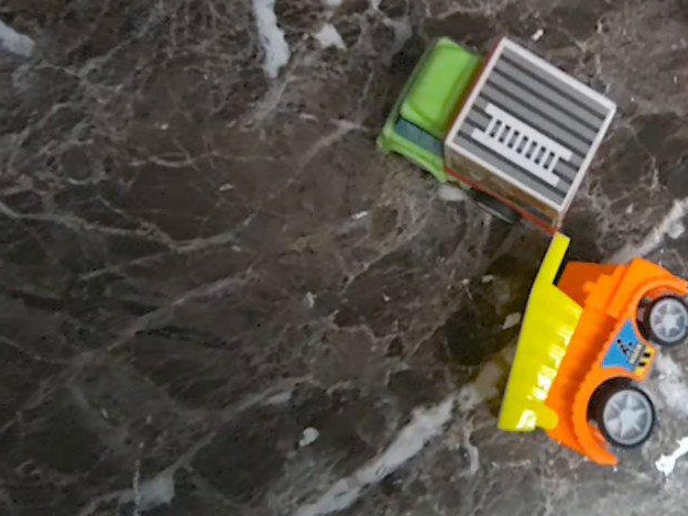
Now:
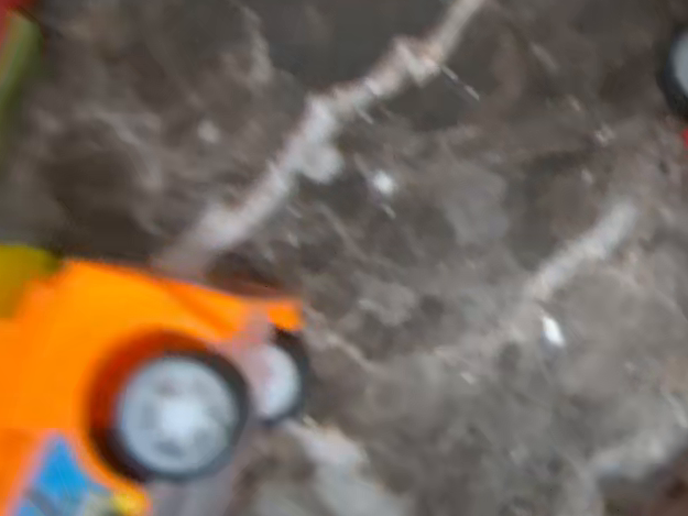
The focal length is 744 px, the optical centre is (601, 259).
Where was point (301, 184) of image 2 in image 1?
[666, 239]
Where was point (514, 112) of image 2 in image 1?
out of view
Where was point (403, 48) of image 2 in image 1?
out of view
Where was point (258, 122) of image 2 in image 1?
[651, 208]
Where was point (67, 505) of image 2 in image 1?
[629, 347]
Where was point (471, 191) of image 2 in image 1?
out of view
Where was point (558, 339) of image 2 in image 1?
out of view
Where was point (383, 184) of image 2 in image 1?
out of view
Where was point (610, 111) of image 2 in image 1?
out of view
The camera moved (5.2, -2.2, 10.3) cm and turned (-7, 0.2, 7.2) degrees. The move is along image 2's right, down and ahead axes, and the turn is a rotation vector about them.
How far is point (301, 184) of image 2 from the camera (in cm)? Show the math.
Same point in image 1: (666, 239)
Lens distortion: small
Without the rotation = (666, 239) rotated by (7, -0.2, -7.2) degrees = (655, 140)
Disparity in x = 655 − 301 = 354 px
Pixels from centre = 655 − 601 = 54 px
Depth = (focal length × move right − pixels from centre × move ahead) / disparity = (744 × 5.2 − 54 × 10.3) / 354 = (3868.8 − 556.2) / 354 = 3312.6 / 354 = 9.4 cm
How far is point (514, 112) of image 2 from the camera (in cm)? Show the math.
Same point in image 1: out of view, so can't triangulate
Depth ≈ 9.9 cm
